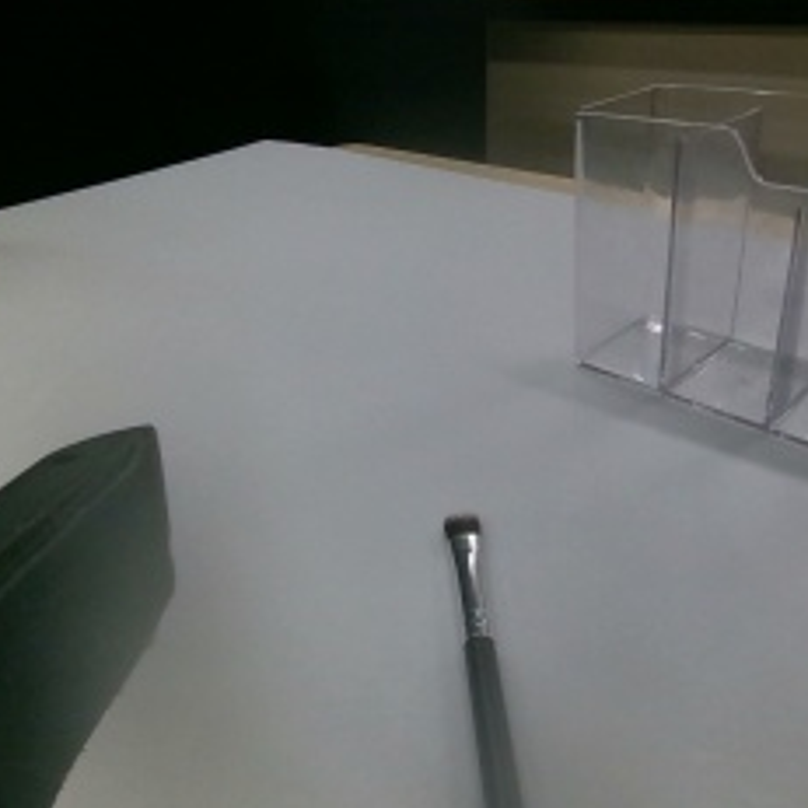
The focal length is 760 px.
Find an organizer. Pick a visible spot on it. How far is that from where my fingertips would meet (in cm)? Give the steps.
Where the fingertips would meet: at (527, 445), depth ~ 11.2 cm
Organizer: at (792, 215), depth ~ 22.3 cm
Ahead = object depth - fingertip depth = 22.3 - 11.2 = 11.1 cm
Right of the fingertips ~ 8.6 cm
Down from the fingertips ~ -6.1 cm
Straight-line distance = sqrt(ahead**2 + right**2 + down**2) = sqrt(11.1**2 + 8.6**2 + (-6.1)**2) = 15.3 cm
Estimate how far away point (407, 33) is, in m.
1.251
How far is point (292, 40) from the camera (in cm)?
108.0
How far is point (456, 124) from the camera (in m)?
1.420
